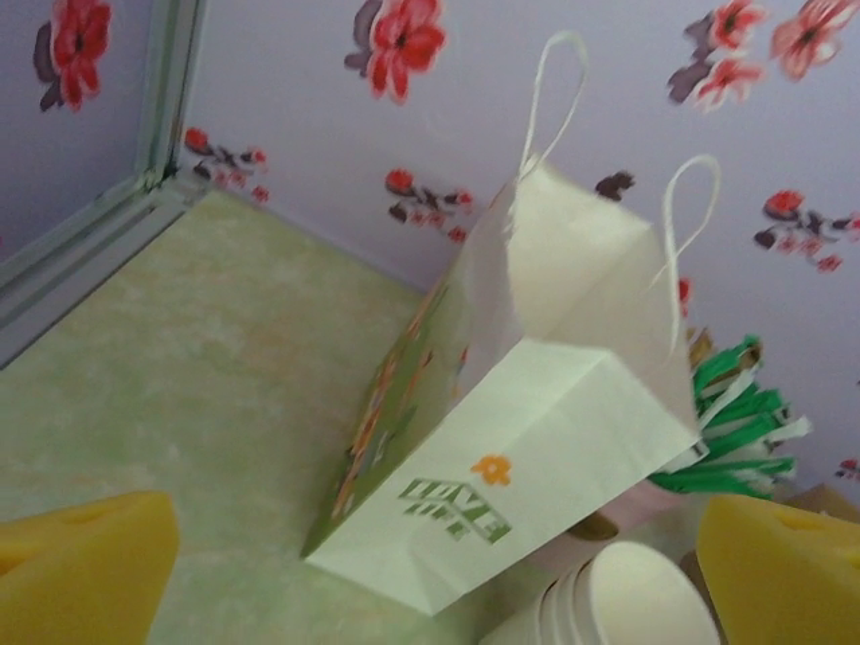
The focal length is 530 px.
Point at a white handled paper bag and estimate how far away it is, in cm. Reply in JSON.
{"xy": [530, 395], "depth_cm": 26.0}
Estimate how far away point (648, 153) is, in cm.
53.7
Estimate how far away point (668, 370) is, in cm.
28.3
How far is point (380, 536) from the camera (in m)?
0.353
